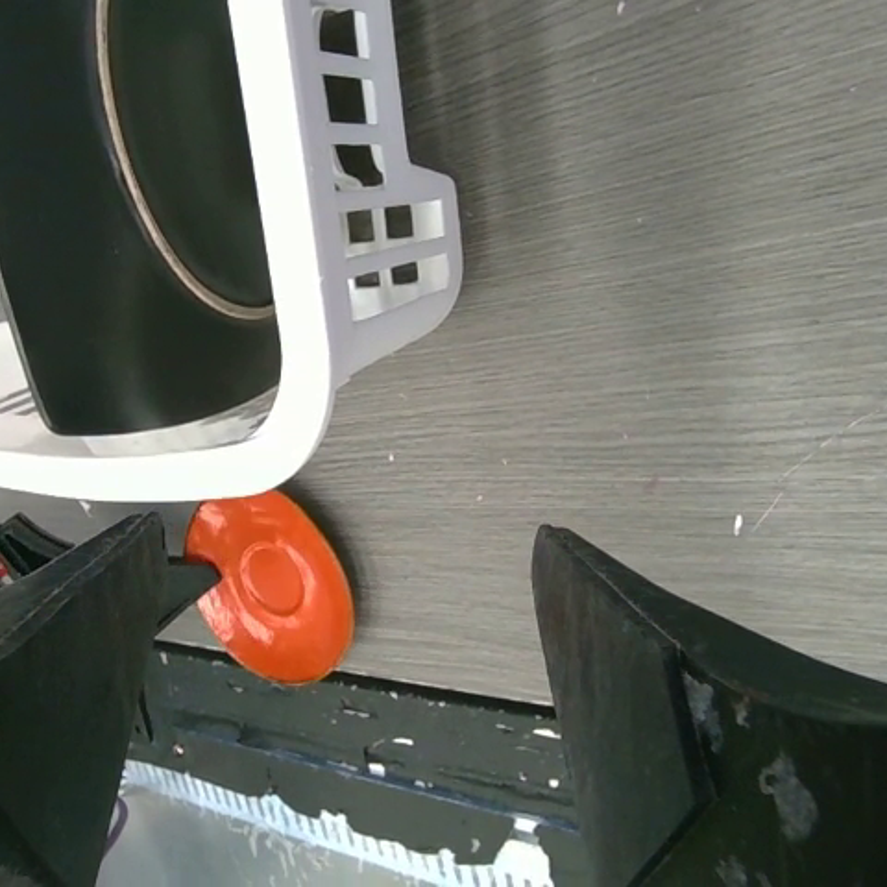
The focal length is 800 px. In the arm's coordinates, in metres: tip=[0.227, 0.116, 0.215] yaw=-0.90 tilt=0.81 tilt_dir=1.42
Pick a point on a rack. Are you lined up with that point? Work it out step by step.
Rack: at (311, 388)
Where the gripper would land, going straight down: (663, 353)
Gap right in the image ≈ -0.053 m
Gap up in the image ≈ 0.009 m (measured in the arm's xy plane; from this camera angle, the point appears below the landing spot)
Image right, in the arm's axes = (cos(yaw), sin(yaw)) = (cos(-0.90), sin(-0.90)) = (0.622, -0.783)
Image up, in the arm's axes = (-sin(yaw), cos(yaw)) = (0.783, 0.622)
Move = gap right × image right + gap up × image up = -0.053 × (0.622, -0.783) + 0.009 × (0.783, 0.622) = (-0.026, 0.047) m
Goal = tip + move = (0.227, 0.116) + (-0.026, 0.047) = (0.201, 0.163) m
Length of the move = √((-0.026)² + 0.047²) = 0.054 m
Lined up (within 0.02 m)? 0.054 ≥ 0.02, so no
